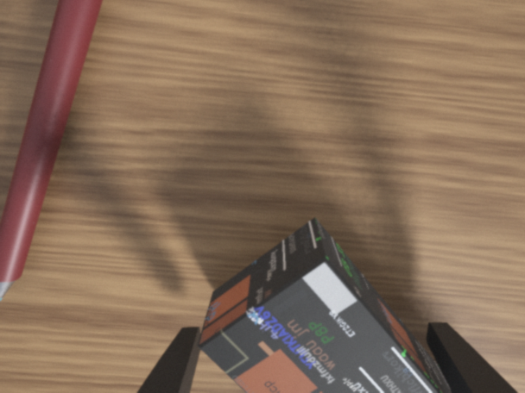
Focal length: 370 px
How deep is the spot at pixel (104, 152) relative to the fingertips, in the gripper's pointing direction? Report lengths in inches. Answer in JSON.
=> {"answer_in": 0.4}
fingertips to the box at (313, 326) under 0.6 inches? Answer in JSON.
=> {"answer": false}
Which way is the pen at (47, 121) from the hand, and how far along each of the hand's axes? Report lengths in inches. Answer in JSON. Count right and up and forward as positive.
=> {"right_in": -3.0, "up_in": 2.8, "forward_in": 0.1}
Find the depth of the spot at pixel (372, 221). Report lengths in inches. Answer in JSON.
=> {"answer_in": 4.8}
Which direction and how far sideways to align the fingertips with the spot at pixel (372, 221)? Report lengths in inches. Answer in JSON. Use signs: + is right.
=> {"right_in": 0.8}
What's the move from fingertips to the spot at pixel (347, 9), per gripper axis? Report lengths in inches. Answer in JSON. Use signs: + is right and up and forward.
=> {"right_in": 0.3, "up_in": 3.9, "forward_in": 0.5}
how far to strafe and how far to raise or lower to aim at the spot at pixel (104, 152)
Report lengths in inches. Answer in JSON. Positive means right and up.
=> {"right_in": -2.6, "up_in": 2.3}
